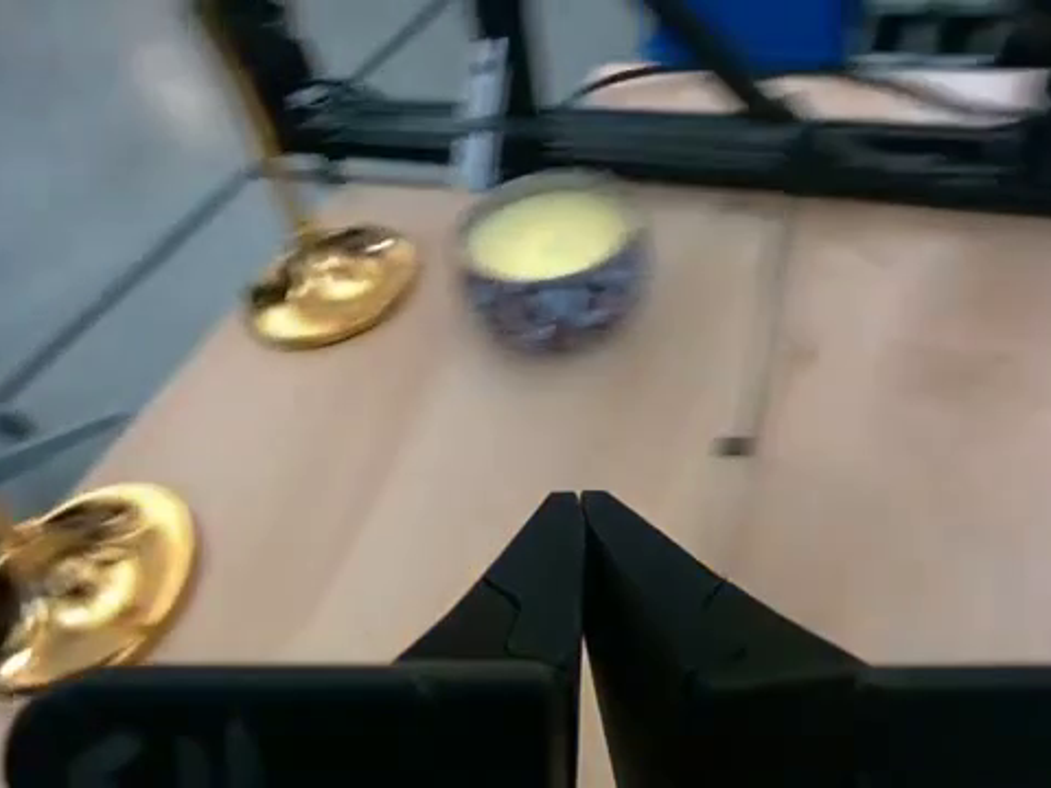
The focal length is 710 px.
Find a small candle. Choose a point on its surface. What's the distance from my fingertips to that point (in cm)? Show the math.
Where the fingertips would meet: at (576, 517), depth ≈ 10.9 cm
Small candle: at (550, 237), depth ≈ 22.1 cm
Ahead = object depth − fingertip depth = 22.1 − 10.9 = 11.2 cm
Right of the fingertips ≈ 0.3 cm
Down from the fingertips ≈ -6.8 cm
Straight-line distance = √(ahead² + right² + down²) = √(11.2² + 0.3² + (-6.8)²) = 13.1 cm
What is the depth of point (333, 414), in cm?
23.6
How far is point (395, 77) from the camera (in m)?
2.500
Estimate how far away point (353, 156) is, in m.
0.643
